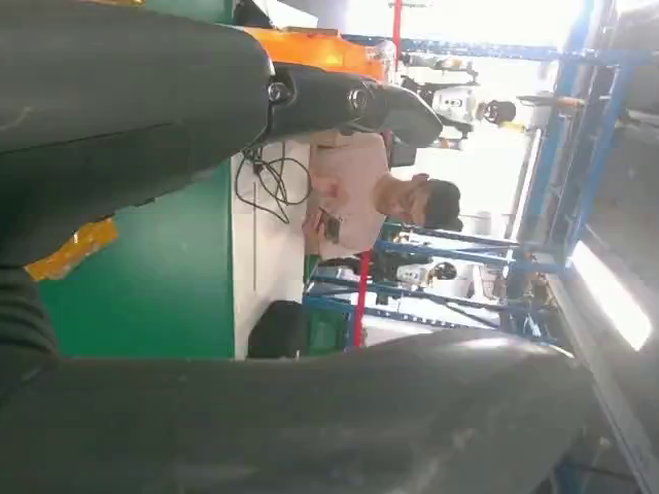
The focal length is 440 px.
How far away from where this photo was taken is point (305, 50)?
1.667 ft

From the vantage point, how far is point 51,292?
0.461 metres

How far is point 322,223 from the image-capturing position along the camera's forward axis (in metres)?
1.456

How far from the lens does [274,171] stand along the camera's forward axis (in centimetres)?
105.9
